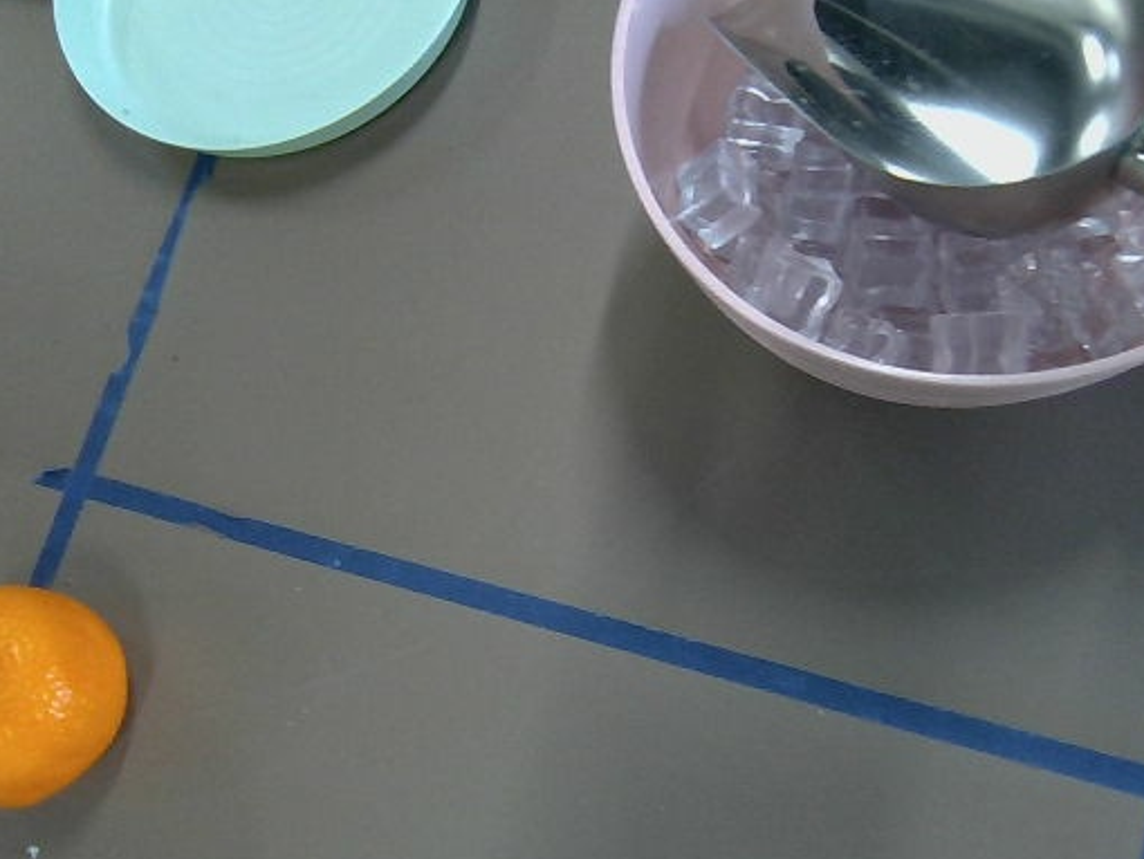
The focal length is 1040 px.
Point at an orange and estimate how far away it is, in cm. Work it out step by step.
Location: (16, 667)
Edge pixels: (19, 586), (19, 806)
Apparent span = 806 − 586 = 220 px
Actual span ≈ 7.4 cm
Depth = focal length × actual span ÷ apparent span = 1040 × 7.4 ÷ 220 = 35.0 cm
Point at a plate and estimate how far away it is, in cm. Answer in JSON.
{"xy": [211, 66], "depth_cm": 43.4}
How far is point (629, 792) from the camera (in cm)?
34.7
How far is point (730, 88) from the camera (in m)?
0.347
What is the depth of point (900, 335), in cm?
31.5
